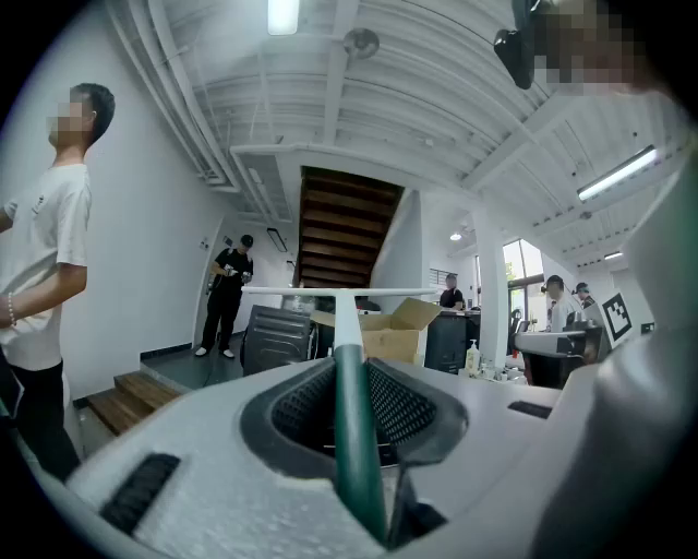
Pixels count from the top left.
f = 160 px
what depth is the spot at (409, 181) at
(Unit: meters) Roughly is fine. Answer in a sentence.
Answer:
Relative to the camera, the spot at (409, 181) sits at a depth of 1.62 meters.
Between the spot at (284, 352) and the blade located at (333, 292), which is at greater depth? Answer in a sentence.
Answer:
Of the spot at (284, 352) and the blade located at (333, 292), the one farther from the camera is the spot at (284, 352).
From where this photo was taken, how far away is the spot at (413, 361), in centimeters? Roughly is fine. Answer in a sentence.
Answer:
Looking through the camera, the spot at (413, 361) is about 109 centimeters away.
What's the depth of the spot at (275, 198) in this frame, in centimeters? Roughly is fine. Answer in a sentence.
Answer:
From the viewpoint of this photo, the spot at (275, 198) is 250 centimeters away.
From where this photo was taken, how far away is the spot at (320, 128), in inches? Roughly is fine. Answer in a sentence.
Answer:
The spot at (320, 128) sits 52 inches from the camera.
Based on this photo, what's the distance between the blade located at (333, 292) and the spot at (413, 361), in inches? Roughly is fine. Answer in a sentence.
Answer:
The estimated distance from the spot at (413, 361) to the blade located at (333, 292) is 48 inches.
